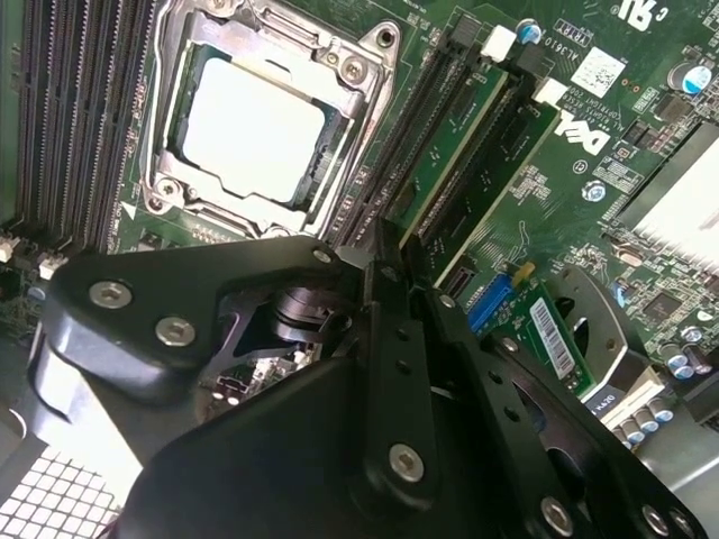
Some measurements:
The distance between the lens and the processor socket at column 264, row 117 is 152mm.
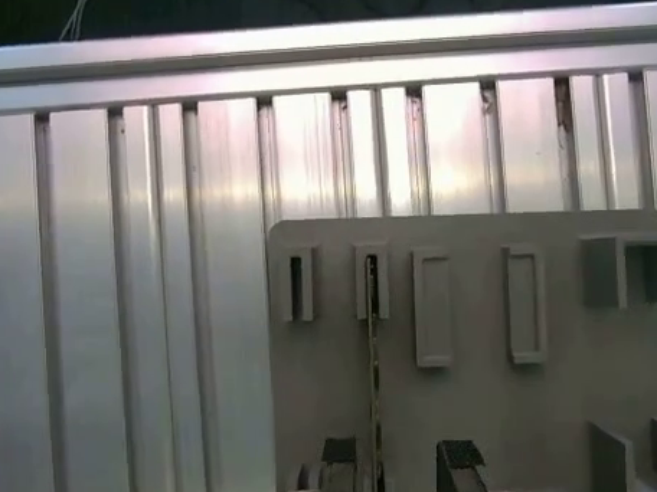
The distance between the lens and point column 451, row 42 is 301mm.
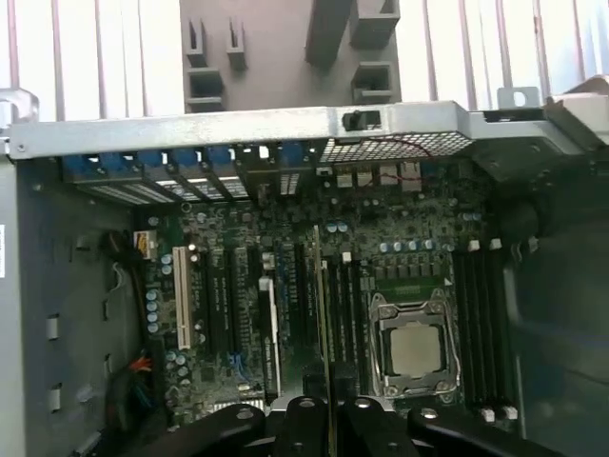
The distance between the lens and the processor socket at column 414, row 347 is 331mm.
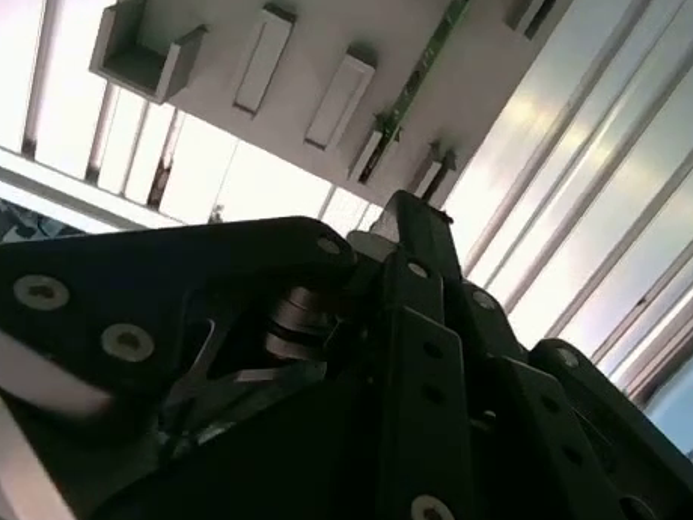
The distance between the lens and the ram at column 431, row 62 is 312mm.
